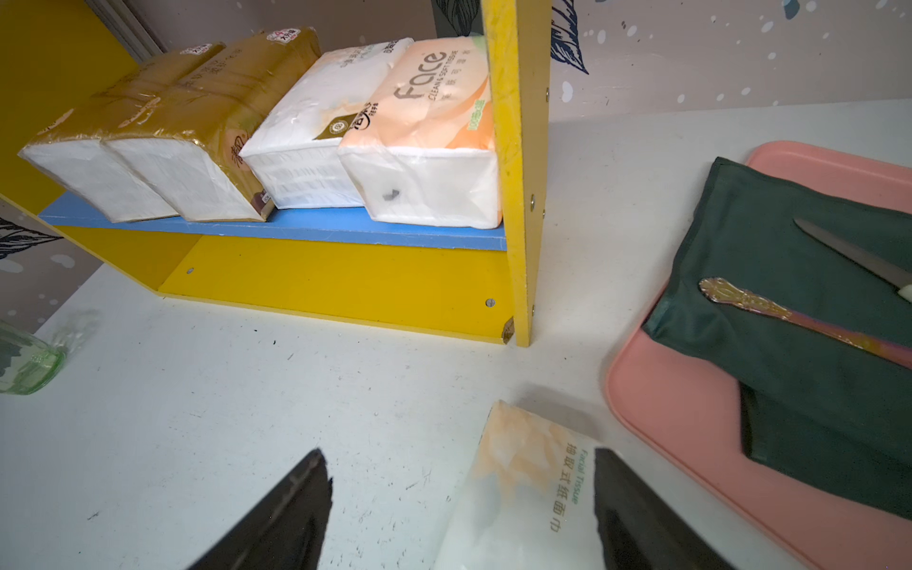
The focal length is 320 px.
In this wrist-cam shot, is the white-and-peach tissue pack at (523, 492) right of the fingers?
Yes

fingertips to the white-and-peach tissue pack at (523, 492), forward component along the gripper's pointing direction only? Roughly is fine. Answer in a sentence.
The axial distance from the jaws to the white-and-peach tissue pack at (523, 492) is 6 centimeters.

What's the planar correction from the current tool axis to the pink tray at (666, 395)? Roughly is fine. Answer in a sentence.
To line the gripper up with the pink tray at (666, 395) in its own frame, it should move 17 centimeters right and 10 centimeters down.

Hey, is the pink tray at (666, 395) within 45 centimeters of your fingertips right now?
Yes

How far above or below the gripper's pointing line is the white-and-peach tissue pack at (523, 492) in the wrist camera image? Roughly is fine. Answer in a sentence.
According to the wrist camera, the white-and-peach tissue pack at (523, 492) sits relative to the claw's center line at 10 centimeters down.

